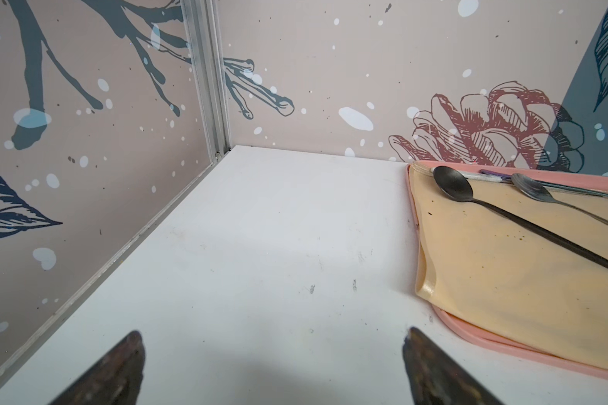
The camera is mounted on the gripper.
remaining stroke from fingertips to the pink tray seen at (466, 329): 0.067 meters
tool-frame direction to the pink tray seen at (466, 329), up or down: Down
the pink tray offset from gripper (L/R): Right 0.146 meters
